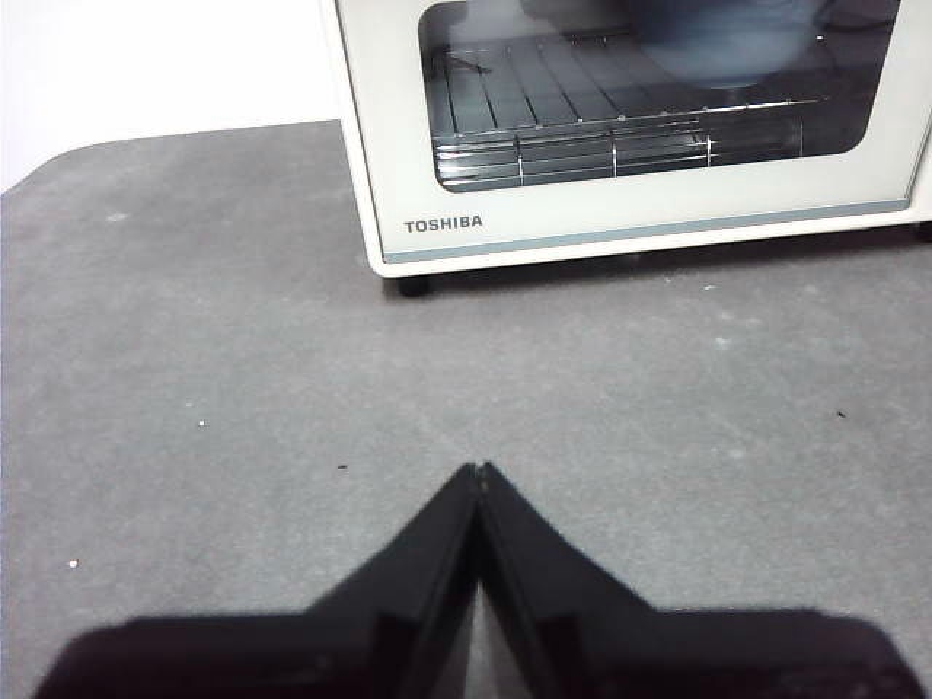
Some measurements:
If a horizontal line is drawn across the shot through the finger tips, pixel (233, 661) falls below it.
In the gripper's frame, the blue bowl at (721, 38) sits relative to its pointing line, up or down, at 3.9 inches up.
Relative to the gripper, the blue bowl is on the right.
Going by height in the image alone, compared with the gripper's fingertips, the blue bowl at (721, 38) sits higher.
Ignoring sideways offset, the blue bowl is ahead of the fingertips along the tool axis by 9.0 inches.
